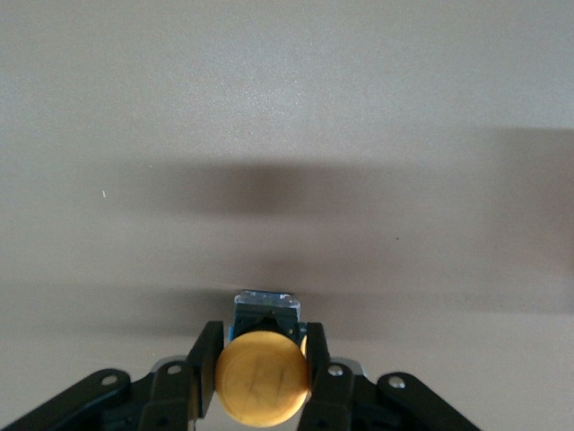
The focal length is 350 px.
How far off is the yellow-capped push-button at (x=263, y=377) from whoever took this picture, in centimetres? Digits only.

13.5

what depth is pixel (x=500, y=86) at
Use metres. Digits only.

0.189

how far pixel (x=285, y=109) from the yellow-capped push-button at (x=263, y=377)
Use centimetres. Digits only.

13.3

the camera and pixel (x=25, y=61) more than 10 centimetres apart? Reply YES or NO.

YES

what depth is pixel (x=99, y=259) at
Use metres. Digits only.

0.204

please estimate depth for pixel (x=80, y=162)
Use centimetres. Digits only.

19.3

